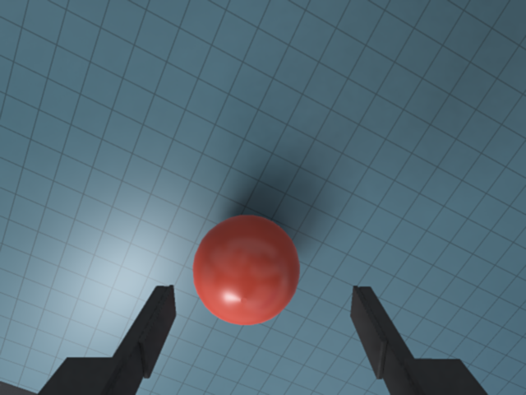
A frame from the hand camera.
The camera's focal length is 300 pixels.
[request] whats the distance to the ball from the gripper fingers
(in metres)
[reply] 0.015 m
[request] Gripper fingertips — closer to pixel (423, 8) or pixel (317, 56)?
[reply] pixel (317, 56)
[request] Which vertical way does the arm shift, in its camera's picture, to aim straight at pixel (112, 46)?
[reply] up
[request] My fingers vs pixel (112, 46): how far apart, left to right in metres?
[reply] 0.079 m to the left
